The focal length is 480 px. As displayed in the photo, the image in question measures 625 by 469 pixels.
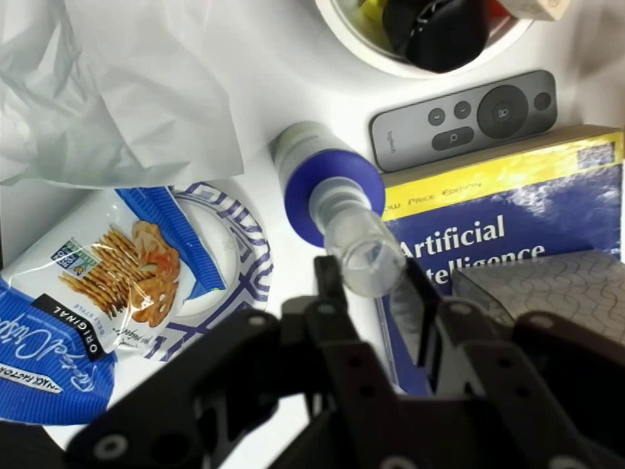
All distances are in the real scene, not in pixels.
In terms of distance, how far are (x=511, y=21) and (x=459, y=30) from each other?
4.8 cm

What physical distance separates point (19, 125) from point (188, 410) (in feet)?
1.064

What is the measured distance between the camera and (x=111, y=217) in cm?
29.1

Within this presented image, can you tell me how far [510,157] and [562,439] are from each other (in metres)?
0.292

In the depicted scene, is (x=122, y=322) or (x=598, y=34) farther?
(x=598, y=34)

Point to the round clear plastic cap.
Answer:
[361,237]

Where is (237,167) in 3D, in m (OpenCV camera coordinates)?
(-0.052, -0.046, 0.329)

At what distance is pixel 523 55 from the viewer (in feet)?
1.189

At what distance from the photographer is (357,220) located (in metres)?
0.176

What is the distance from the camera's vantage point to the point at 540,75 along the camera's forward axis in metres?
0.365

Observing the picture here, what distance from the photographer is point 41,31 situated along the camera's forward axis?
0.985ft

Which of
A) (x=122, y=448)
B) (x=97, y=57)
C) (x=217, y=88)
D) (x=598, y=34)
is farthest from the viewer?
(x=598, y=34)

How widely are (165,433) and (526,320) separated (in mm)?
91

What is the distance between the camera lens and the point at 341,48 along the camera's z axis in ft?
1.123

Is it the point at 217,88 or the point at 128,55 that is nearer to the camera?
the point at 128,55

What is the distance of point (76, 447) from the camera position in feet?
0.254

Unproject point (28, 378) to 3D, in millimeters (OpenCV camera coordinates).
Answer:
(-187, 95, 302)

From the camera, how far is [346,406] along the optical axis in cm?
8.5
